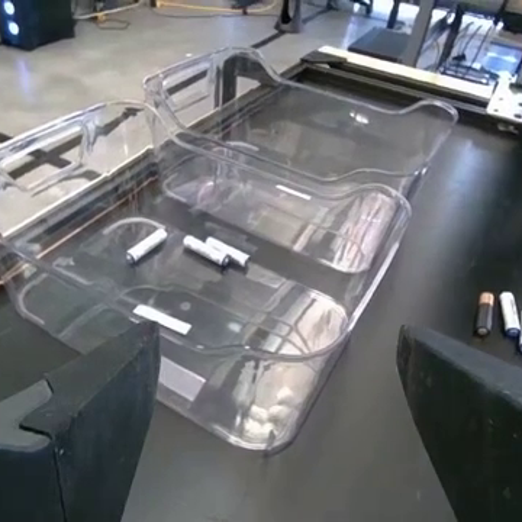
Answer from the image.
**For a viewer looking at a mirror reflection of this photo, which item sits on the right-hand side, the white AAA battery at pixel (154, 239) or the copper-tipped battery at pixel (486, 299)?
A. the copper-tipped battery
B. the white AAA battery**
B

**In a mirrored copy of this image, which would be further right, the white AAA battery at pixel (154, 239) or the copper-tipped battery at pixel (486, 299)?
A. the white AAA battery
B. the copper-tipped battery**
A

